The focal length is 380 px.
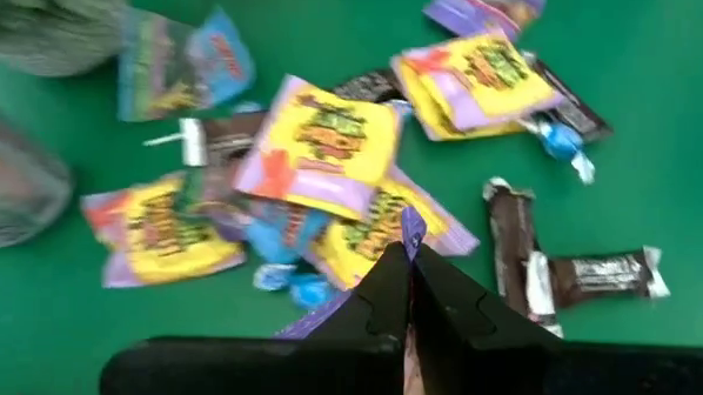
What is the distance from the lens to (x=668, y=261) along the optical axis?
21.1 centimetres

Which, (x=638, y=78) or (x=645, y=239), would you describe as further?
(x=638, y=78)

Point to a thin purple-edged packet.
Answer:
[408,231]

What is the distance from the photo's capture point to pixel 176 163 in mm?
247

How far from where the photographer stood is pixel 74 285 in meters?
0.21

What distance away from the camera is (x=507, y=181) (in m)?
0.24

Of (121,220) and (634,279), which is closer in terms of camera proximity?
(634,279)

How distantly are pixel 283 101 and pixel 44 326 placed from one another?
178 millimetres

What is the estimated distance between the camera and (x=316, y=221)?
0.20 m

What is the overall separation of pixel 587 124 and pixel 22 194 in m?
0.33

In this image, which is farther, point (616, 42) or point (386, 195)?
point (616, 42)

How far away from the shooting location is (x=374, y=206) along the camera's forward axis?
0.681 ft

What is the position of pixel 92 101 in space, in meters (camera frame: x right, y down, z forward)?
(-0.185, -0.068, 0.272)

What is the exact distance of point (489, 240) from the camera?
0.22 metres

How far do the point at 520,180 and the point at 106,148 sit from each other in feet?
0.89

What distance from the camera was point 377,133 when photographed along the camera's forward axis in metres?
0.22

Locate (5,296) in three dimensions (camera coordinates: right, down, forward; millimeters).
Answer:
(-190, 55, 211)

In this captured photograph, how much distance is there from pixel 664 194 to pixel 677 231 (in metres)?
0.02
